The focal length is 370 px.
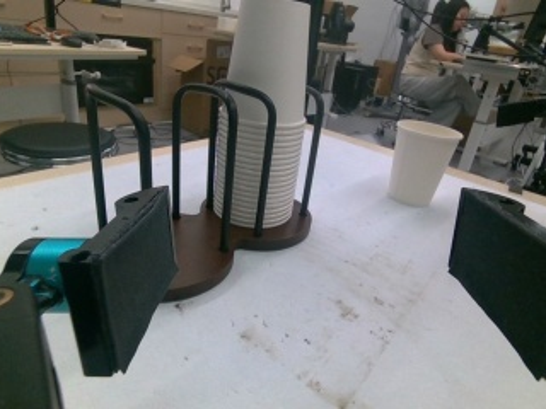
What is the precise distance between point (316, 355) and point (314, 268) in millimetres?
91

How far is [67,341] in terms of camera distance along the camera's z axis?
0.696ft

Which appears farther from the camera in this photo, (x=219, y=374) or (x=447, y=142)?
(x=447, y=142)

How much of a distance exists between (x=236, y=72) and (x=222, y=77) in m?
2.527

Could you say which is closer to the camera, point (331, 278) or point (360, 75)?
point (331, 278)

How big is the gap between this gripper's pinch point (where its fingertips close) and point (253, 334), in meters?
0.144

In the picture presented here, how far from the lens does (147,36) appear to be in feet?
8.549

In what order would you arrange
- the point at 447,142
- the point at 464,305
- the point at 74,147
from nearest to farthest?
the point at 464,305
the point at 447,142
the point at 74,147

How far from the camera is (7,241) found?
0.952ft

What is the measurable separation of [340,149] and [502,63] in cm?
128.3

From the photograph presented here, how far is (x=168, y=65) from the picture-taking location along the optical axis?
2786mm

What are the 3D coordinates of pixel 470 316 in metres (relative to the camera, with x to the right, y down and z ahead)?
(0.149, 0.084, 0.275)

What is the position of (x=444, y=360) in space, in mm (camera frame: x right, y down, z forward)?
(109, 99, 232)

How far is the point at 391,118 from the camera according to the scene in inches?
144.46

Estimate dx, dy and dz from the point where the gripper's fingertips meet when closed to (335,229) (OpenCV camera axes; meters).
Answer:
(0.051, 0.017, 0.258)

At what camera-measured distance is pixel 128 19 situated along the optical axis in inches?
97.39

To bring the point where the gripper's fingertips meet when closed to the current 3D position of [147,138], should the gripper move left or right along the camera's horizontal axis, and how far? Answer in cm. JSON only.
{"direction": "left", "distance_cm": 7.9}

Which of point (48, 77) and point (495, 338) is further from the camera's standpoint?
point (48, 77)

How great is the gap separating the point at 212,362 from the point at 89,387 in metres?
0.063

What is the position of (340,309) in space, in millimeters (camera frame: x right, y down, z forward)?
(48, 75, 265)

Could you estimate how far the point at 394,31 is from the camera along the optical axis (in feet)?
12.914

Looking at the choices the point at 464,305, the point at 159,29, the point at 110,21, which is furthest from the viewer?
the point at 159,29

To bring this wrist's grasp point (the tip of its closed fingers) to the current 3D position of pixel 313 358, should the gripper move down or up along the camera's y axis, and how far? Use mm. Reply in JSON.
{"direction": "down", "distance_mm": 85}

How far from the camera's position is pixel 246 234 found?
320 millimetres

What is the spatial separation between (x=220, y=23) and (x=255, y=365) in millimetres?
2650

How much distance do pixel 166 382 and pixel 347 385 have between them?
3.90 inches

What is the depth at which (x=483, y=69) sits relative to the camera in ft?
5.205
